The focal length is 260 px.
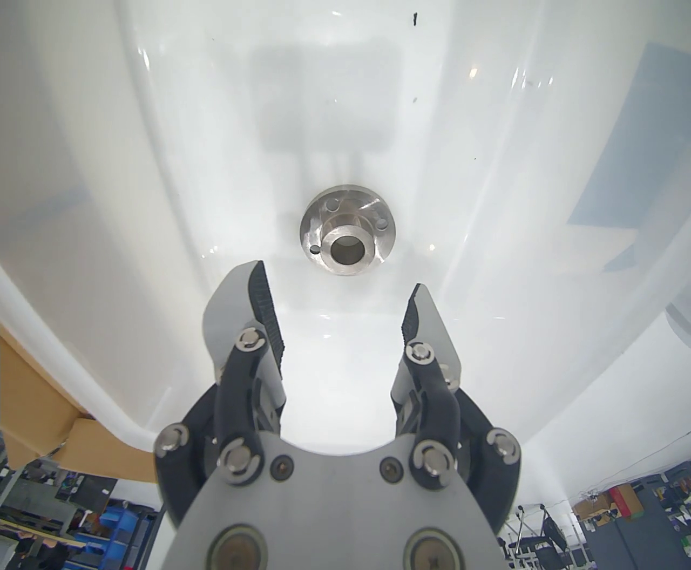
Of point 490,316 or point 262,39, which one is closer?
point 262,39

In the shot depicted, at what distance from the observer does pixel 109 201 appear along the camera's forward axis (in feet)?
0.478

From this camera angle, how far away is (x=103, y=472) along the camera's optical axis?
0.291 meters

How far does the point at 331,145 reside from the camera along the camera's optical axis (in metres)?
0.129

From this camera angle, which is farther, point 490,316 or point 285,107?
point 490,316

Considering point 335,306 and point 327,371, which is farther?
point 327,371

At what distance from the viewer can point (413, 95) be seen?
115 mm

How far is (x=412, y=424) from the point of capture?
7.4 centimetres

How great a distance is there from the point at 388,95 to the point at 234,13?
7.3 cm

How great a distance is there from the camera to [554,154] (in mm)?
129

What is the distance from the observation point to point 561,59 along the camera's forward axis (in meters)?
0.103

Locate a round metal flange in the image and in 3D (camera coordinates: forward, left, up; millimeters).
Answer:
[347, 237], at (138, -6, 27)

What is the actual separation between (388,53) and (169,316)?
221 mm

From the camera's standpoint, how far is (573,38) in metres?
0.097

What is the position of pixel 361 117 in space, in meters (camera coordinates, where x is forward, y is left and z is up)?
(0.121, -0.012, 0.082)

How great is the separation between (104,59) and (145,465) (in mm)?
394

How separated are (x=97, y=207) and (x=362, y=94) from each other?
16.4 centimetres

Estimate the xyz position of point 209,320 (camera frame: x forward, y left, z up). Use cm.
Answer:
(9.8, 4.9, -1.2)
